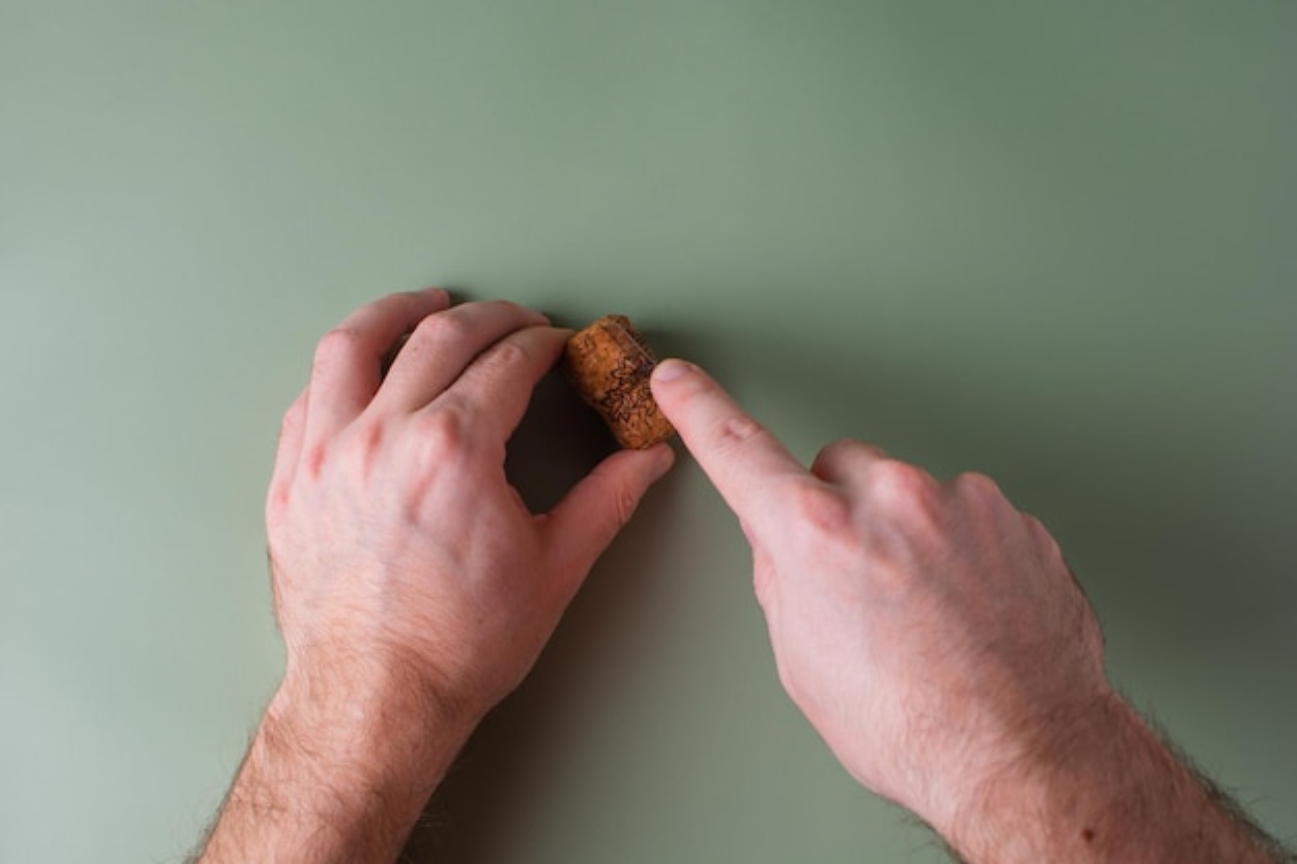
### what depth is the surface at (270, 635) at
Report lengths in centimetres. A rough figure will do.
45

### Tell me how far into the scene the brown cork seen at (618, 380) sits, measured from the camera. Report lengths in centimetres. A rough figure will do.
41

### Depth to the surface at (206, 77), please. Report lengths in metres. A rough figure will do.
0.45

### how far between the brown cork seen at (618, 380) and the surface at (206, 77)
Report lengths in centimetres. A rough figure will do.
18

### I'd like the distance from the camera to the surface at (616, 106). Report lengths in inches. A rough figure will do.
18

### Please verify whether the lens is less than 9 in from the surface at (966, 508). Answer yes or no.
no

